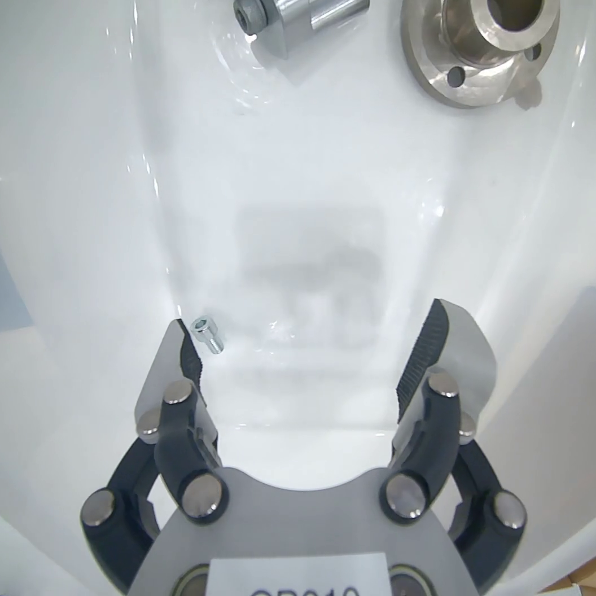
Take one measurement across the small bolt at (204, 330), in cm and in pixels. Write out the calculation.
Physical size ≈ 2.4 cm
Opposite edges: (195, 319), (222, 350)
Size in pixels = √((222 - 195)² + (350 - 319)²) = 41 px
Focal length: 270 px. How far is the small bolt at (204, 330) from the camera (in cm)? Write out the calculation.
Depth = focal length · physical size / size in pixels = 270 · 2.4 / 41 = 15.8 cm
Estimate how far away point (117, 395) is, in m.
0.174
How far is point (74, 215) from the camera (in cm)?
11.9
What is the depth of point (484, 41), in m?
0.076
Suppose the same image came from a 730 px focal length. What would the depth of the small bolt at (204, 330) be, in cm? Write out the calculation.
Depth = focal length · physical size / size in pixels = 730 · 2.4 / 41 = 42.7 cm
